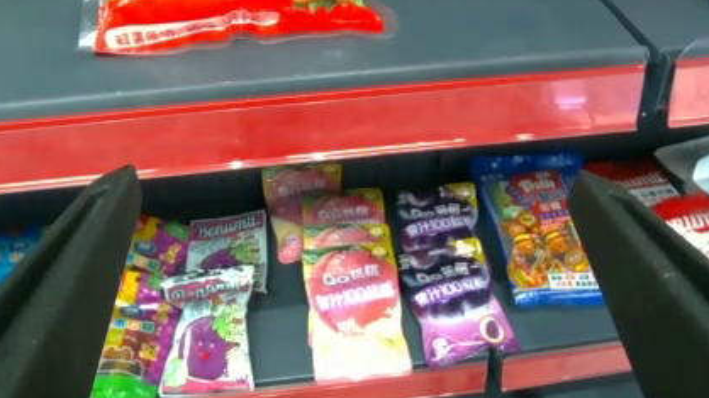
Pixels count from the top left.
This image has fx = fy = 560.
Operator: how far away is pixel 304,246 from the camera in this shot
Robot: Around 28 inches.
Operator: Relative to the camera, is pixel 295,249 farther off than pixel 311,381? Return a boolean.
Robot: True
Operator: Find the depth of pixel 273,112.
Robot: Around 12 inches.
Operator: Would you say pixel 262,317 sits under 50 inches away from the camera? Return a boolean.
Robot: True
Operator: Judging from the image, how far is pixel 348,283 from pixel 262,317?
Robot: Around 4 inches.
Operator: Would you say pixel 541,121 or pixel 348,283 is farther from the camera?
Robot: Pixel 348,283.
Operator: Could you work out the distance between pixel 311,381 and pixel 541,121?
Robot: Around 16 inches.
